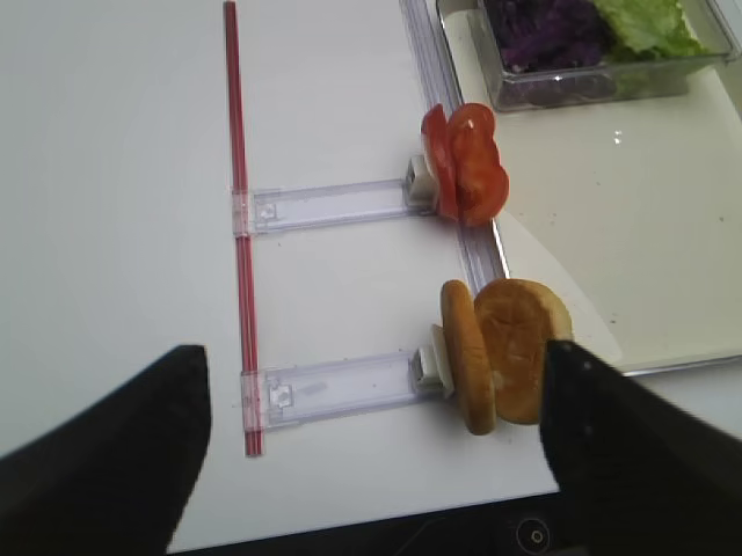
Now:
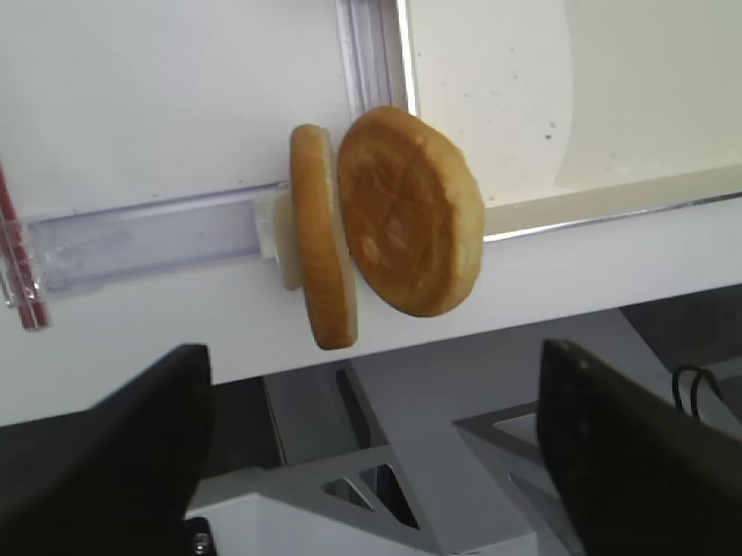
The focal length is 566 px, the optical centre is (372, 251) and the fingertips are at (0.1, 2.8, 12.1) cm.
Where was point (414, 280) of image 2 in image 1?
[532, 382]
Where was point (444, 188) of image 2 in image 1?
[540, 301]
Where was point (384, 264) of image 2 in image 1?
[508, 384]
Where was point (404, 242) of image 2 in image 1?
[520, 356]
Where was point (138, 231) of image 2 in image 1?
[332, 381]
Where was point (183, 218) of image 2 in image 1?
[363, 372]
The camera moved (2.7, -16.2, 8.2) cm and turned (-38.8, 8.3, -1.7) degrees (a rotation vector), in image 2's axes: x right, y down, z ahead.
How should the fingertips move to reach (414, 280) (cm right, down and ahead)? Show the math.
In image 1: (532, 382)
Lens distortion: small
With the camera's turn undone = (532, 382) rotated by (38.8, -8.3, 1.7) degrees = (454, -17)
Shift in y = -17 - 280 = -297 px
Pixels from centre = -17 - 251 = -268 px
Depth = (focal length * move down - pixels from centre * move ahead) / shift = (566 * (-16.2) - (-268) * 8.2) / (-297) = (-9169.2 - (-2197.6)) / (-297) = -6971.6 / (-297) = 23.5 cm
Right of the camera = (x - centre x) * depth / focal length = (414 - 372) * 23.5 / 566 = 1.7 cm
Down from the camera = (y - centre y) * depth / focal length = (280 - 251) * 23.5 / 566 = 1.2 cm
Offset = (right, down, depth) - fingertips = (1.7, 1.2, 23.5) - (0.1, 2.8, 12.1) = (1.6, -1.6, 11.4) cm
Between the fingers? no
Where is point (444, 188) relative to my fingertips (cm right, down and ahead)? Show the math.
In image 1: (540, 301)
Lens distortion: small
With the camera's turn undone = (540, 301) rotated by (38.8, -8.3, 1.7) degrees = (479, -117)
Shift in y = -117 - 188 = -305 px
Pixels from centre = -117 - 251 = -368 px
Depth = (focal length * move down - pixels from centre * move ahead) / shift = (566 * (-16.2) - (-368) * 8.2) / (-305) = (-9169.2 - (-3017.6)) / (-305) = -6151.6 / (-305) = 20.2 cm
Right of the camera = (x - centre x) * depth / focal length = (444 - 372) * 20.2 / 566 = 2.6 cm
Down from the camera = (y - centre y) * depth / focal length = (188 - 251) * 20.2 / 566 = -2.2 cm
Offset = (right, down, depth) - fingertips = (2.6, -2.2, 20.2) - (0.1, 2.8, 12.1) = (2.5, -5.0, 8.1) cm
Between the fingers? no
